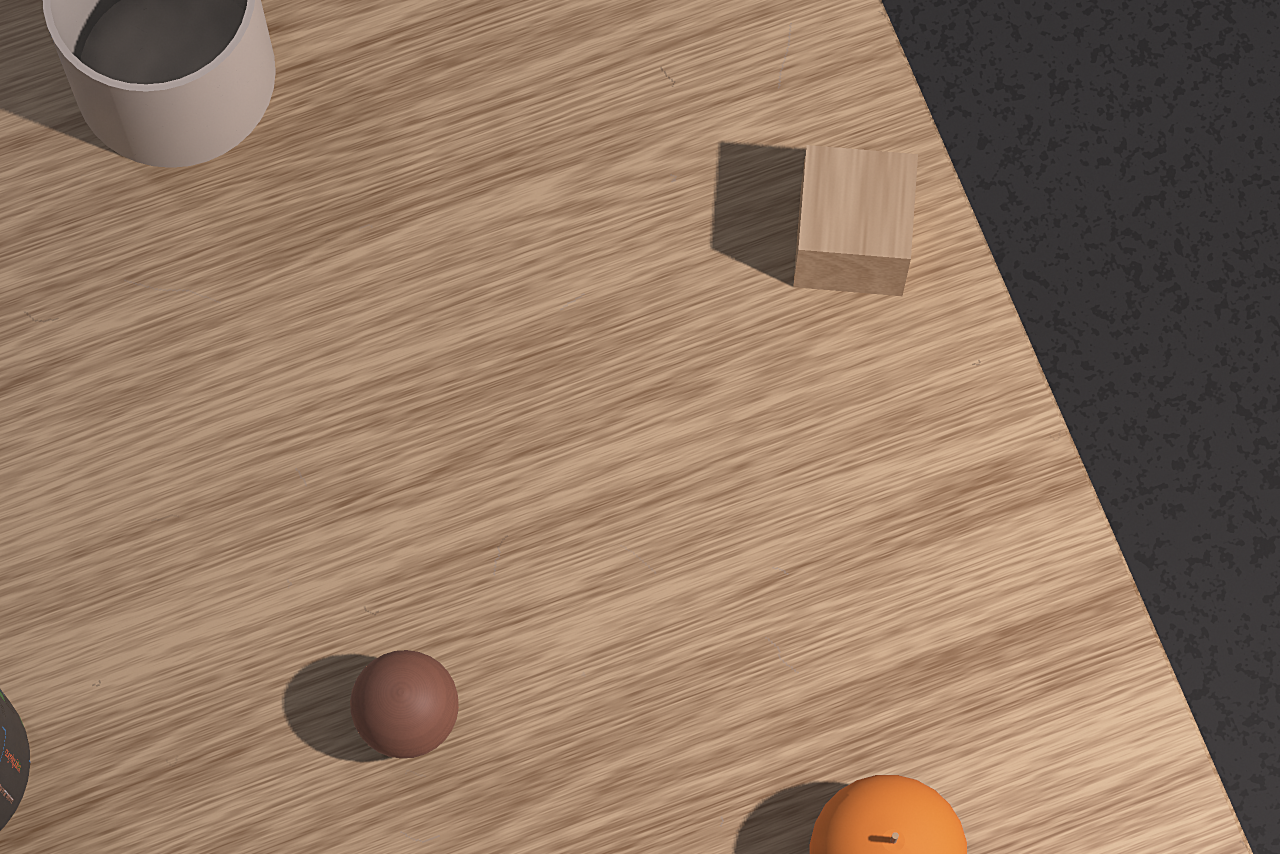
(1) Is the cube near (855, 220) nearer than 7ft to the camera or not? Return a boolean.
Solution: true
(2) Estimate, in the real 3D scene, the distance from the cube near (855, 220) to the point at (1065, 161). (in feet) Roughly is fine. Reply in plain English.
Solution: The direct distance between the cube near (855, 220) and the point at (1065, 161) works out to 3ft.
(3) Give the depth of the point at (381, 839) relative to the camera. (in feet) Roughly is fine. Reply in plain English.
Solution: In this image, the depth of the point at (381, 839) is roughly 5ft.
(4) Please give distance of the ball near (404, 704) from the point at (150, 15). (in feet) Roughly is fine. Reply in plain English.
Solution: The distance from the ball near (404, 704) to the point at (150, 15) is 1ft.
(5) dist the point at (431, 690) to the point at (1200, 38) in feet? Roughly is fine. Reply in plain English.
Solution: In the real scene, the point at (431, 690) and the point at (1200, 38) are separated by 4ft, point to point.
